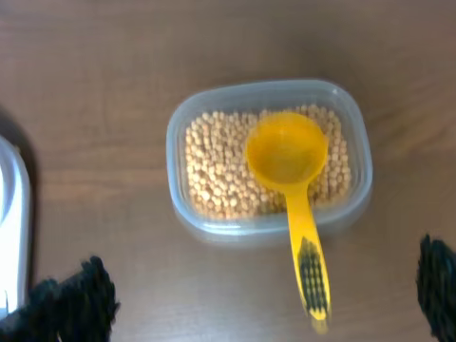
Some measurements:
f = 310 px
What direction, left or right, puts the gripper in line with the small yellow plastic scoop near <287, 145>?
Right

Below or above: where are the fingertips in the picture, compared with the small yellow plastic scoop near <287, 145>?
Below

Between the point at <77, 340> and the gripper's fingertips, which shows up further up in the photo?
The gripper's fingertips

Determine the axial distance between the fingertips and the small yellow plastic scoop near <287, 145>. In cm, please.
17.5 centimetres

